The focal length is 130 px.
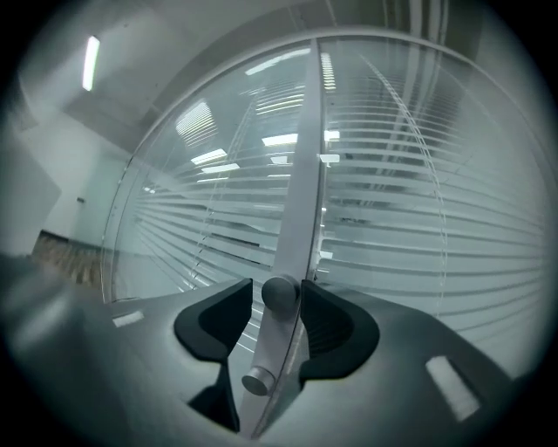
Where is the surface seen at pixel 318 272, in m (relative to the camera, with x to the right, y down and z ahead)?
(0.045, 0.059, 0.142)

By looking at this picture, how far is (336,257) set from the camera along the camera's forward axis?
0.464 feet

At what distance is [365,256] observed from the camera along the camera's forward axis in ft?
0.417

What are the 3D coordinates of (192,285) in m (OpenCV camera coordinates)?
(-0.164, 0.121, 0.206)

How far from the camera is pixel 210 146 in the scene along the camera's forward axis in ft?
0.976

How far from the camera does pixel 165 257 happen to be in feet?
0.840

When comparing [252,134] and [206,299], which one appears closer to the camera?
[206,299]

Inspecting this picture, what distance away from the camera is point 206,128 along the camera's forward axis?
345 millimetres

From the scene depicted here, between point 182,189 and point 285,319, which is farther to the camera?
point 182,189

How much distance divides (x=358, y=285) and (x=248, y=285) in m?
0.126

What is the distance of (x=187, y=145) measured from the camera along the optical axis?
36.3 centimetres

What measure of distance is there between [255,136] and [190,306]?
293 millimetres

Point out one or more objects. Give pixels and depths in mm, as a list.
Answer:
- small dark round knob (280,294): 105 mm

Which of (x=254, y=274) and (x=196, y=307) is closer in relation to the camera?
(x=196, y=307)

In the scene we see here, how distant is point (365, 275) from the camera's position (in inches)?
5.03

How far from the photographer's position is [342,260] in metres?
0.138

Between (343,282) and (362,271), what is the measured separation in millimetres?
25

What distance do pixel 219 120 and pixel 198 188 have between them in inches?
9.54
